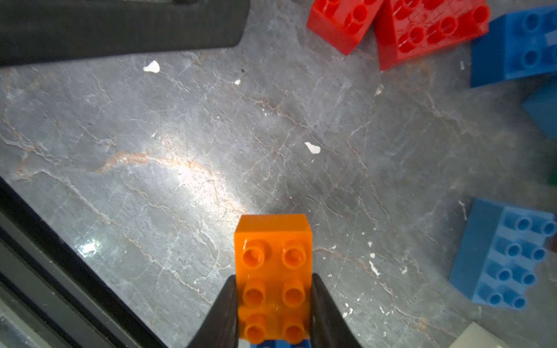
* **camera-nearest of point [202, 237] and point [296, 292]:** Point [296, 292]
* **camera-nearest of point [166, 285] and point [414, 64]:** Point [414, 64]
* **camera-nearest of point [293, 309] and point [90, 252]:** Point [293, 309]
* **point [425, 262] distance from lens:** 14.7cm
